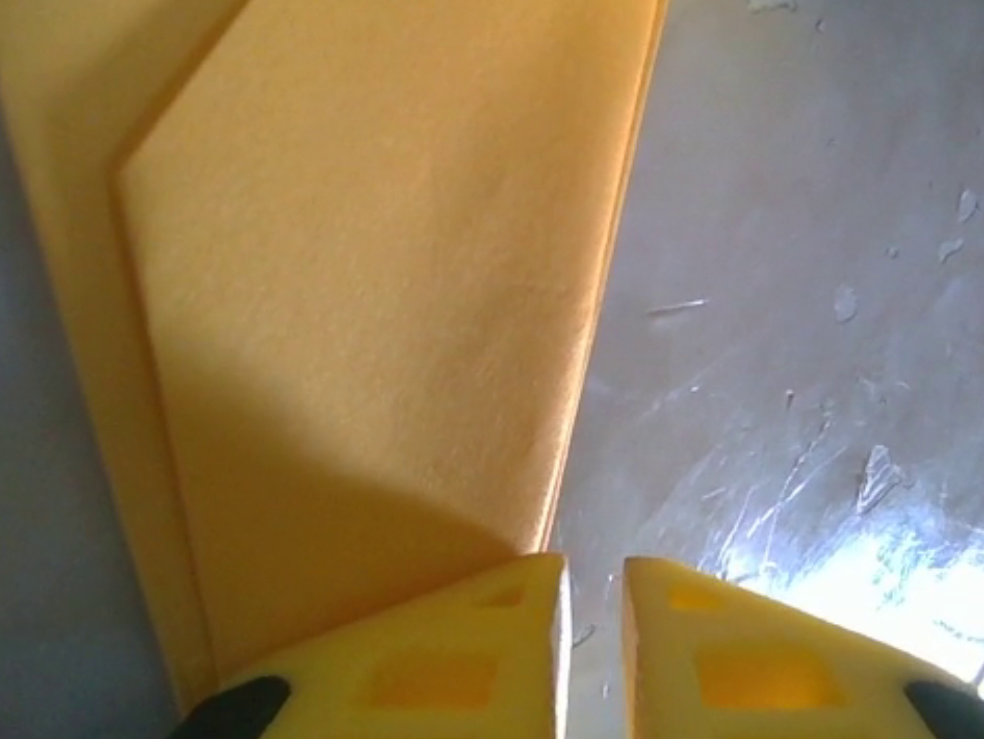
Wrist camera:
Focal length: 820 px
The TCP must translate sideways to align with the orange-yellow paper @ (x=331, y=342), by 0.023 meters to the left.
